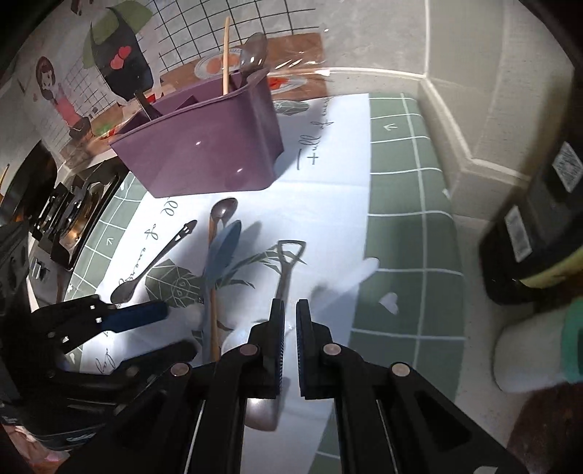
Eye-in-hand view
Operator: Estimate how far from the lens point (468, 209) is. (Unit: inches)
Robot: Estimated at 6.0 inches.
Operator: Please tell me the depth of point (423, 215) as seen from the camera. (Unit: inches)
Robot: Estimated at 6.1 inches.
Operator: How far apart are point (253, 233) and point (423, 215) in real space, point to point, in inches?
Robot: Estimated: 5.7 inches.
